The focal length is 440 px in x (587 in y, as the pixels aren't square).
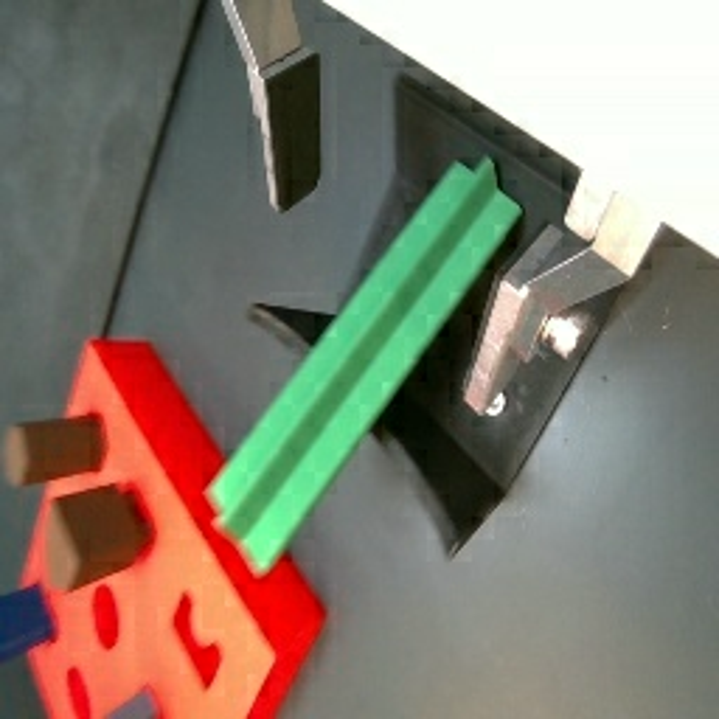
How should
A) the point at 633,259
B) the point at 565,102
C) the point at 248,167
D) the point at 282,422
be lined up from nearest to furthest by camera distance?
the point at 565,102, the point at 633,259, the point at 282,422, the point at 248,167

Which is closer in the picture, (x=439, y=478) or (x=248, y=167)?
(x=439, y=478)

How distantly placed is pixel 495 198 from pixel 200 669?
0.26 m

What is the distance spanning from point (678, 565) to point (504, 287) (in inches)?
5.62

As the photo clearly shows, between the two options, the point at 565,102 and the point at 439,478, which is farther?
the point at 439,478

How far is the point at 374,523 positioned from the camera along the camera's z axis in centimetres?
25.5

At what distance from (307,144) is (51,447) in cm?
25.6

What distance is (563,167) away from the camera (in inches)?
7.93

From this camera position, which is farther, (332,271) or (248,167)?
(248,167)

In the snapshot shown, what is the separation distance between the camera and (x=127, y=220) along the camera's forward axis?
369 mm

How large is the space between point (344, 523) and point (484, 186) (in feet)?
0.54

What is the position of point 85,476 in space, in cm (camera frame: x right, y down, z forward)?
(-20.3, 6.5, 33.3)

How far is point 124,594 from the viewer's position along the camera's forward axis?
0.30 metres

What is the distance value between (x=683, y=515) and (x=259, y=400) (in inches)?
9.32

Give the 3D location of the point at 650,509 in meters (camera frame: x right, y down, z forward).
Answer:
(0.127, 0.047, 0.184)

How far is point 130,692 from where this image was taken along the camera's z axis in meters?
0.30

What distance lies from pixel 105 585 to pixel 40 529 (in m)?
0.09

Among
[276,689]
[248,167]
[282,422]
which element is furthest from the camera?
[248,167]

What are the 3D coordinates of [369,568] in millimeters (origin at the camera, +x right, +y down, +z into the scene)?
(11, 91, 258)

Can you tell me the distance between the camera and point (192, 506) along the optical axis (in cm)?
27.4

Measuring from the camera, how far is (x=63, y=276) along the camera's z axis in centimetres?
37.5

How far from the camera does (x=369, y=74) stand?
0.26 meters

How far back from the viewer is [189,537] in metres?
0.27
